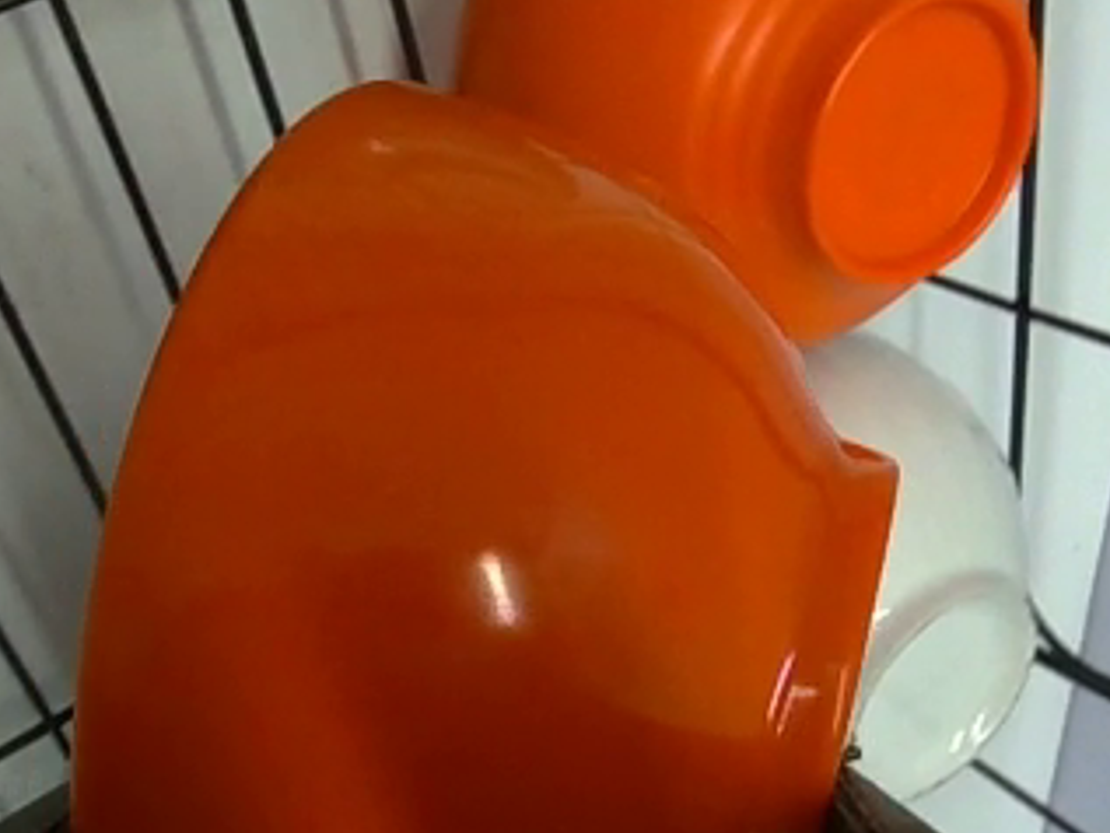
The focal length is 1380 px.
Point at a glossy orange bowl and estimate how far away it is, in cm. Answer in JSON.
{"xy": [484, 586], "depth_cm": 10.8}
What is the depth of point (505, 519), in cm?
10.9
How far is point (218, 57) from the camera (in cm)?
23.2
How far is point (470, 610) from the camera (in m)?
0.11
